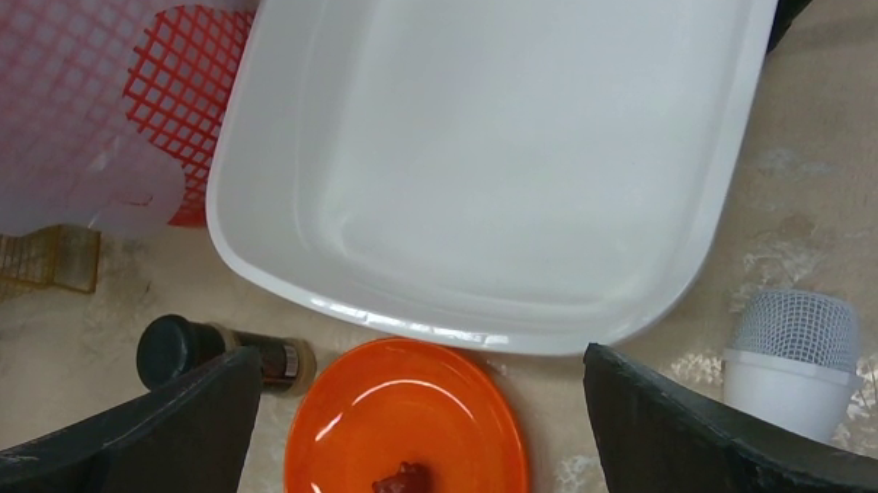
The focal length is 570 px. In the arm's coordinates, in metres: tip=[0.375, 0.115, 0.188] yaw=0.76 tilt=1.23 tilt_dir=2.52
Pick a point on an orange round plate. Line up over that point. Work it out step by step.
Orange round plate: pixel (399, 400)
Spot straight below the gripper: (574, 412)
Offset right in the image ≈ -0.098 m
Offset up in the image ≈ 0.010 m
Image right, in the arm's axes = (cos(yaw), sin(yaw)) = (cos(0.76), sin(0.76)) = (0.725, 0.689)
Image up, in the arm's axes = (-sin(yaw), cos(yaw)) = (-0.689, 0.725)
Move = offset right × image right + offset up × image up = -0.098 × (0.725, 0.689) + 0.010 × (-0.689, 0.725) = (-0.078, -0.060) m
Target = tip + move = (0.375, 0.115) + (-0.078, -0.060) = (0.297, 0.055) m
Distance to move = √((-0.078)² + (-0.060)²) = 0.098 m
Lined up to begin with (within 0.02 m)? 0.098 ≥ 0.02, so no
